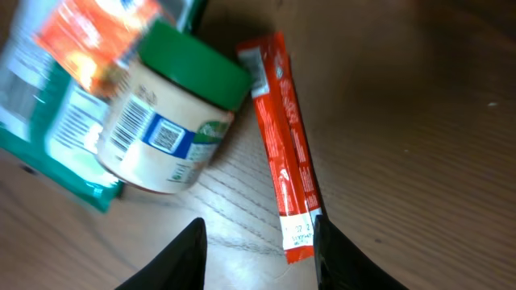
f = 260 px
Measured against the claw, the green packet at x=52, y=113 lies left.
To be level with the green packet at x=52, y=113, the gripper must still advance twelve centimetres.
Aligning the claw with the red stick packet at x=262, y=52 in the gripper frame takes zero centimetres to the right and five centimetres up.
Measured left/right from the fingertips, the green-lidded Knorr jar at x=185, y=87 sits three centimetres to the left.
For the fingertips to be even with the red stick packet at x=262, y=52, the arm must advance twelve centimetres.
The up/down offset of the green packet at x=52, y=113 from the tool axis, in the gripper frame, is one centimetre up.
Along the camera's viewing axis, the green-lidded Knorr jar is thirteen centimetres out.
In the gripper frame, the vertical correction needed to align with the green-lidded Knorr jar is four centimetres up.
